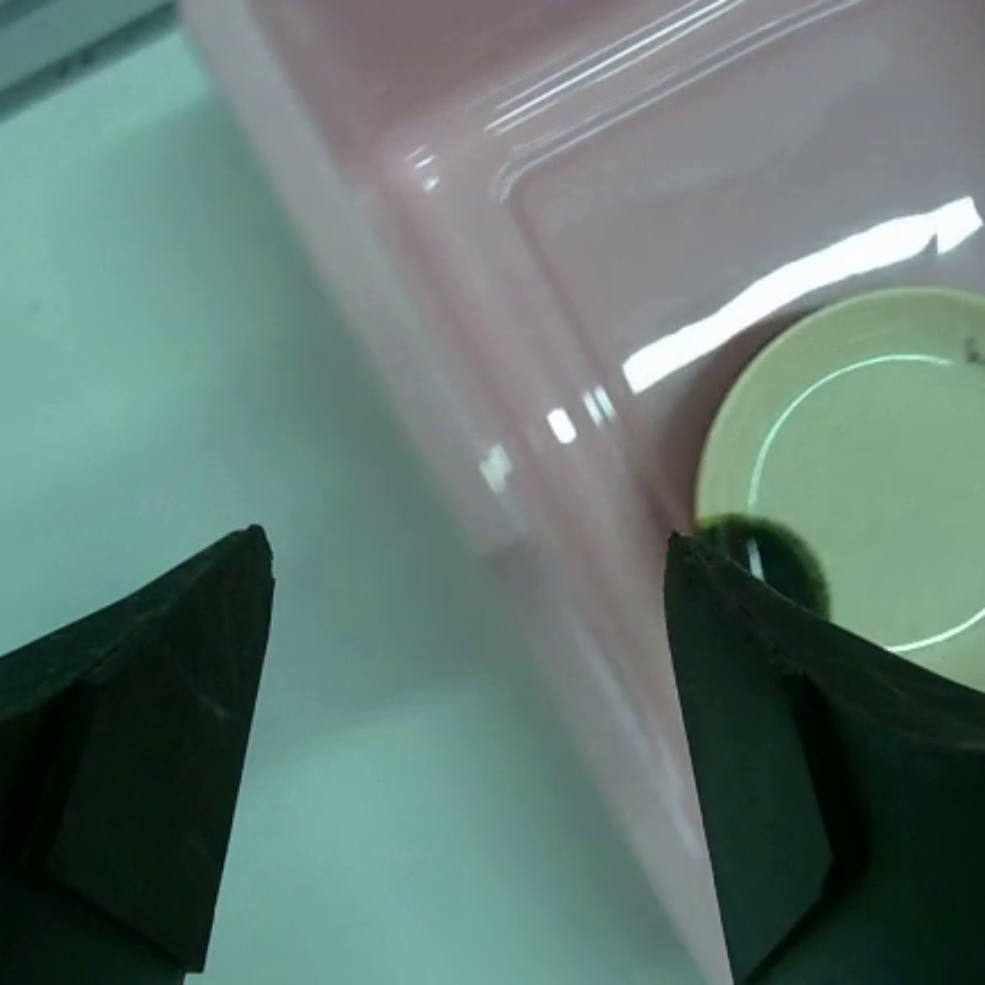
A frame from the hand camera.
If I push the lime green plate at (918, 443) from its left side, will it move toward the centre or away from the centre of the photo?
=> away from the centre
If you covered the half of the photo that does show the lime green plate at (918, 443), which half would stay visible, left or right?
=> left
